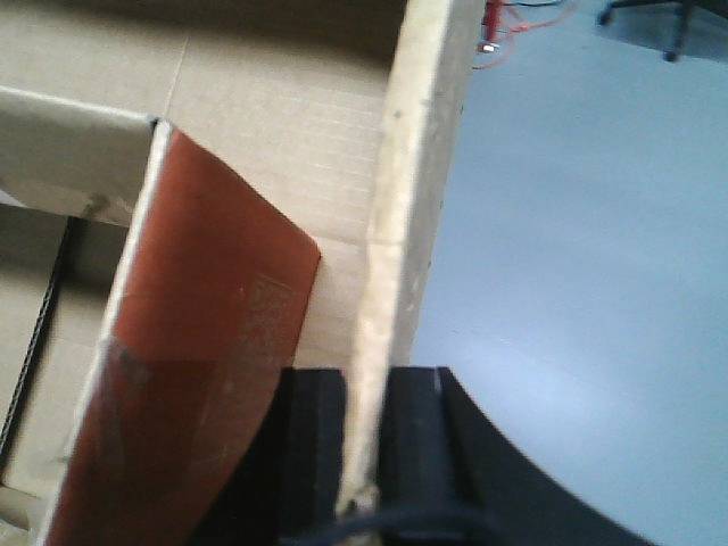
Identify whichever of the surface at x=634, y=263 and the surface at x=398, y=369 lies farther from the camera.
Answer: The surface at x=634, y=263
Camera-to-surface at x=259, y=510 range, in centimetres?
Answer: 8.0 cm
How far is the surface at x=606, y=266 from where the picture was taken, in centimetres?
Answer: 109.4 cm
The surface at x=236, y=231: less than 7.6 cm from camera? Write 1 for yes and 0 for no.
Answer: 0
Depth to the surface at x=547, y=317, please. (in centimetres)
Answer: 104.8 cm
How far does the camera sit from the surface at x=677, y=466, in centimetres?
Answer: 103.3 cm
